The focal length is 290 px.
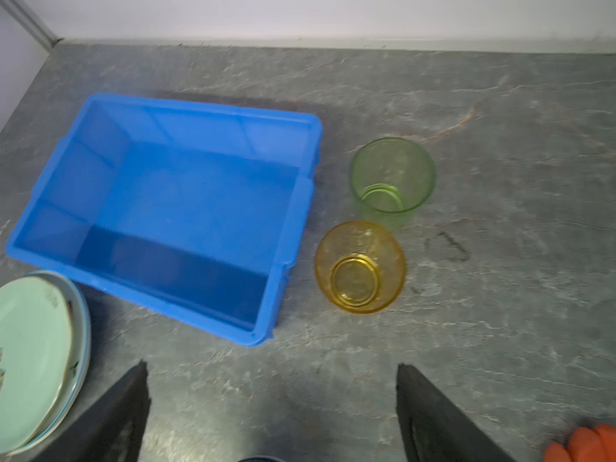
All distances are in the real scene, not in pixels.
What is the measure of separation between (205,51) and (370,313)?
20.80 inches

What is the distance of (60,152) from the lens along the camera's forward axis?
36.7 cm

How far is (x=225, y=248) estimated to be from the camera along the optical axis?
394 mm

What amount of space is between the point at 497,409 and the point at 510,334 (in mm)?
71

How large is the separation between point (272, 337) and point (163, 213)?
0.787 ft

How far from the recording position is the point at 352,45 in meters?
0.496

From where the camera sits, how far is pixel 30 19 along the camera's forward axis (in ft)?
1.899

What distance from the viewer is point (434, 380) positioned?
33.2cm

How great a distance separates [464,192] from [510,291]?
117 millimetres

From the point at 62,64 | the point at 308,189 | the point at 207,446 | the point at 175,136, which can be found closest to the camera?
the point at 308,189

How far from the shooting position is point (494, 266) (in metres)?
0.362

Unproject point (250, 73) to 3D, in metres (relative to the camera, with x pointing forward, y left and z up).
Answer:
(0.497, 0.105, 0.263)

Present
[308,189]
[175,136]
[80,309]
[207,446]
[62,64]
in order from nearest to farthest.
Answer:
[308,189] < [207,446] < [80,309] < [175,136] < [62,64]

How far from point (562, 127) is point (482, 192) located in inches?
5.18

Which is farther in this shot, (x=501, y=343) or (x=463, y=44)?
(x=463, y=44)

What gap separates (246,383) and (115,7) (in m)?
0.704

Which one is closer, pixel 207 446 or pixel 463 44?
pixel 207 446

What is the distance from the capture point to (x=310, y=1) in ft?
1.514

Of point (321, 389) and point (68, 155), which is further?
point (68, 155)

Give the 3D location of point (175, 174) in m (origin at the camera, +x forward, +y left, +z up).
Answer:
(0.439, 0.214, 0.086)

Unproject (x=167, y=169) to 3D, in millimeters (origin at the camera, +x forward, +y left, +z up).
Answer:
(444, 230, 95)

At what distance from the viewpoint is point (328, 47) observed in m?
0.501

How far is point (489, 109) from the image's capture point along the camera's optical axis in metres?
0.424
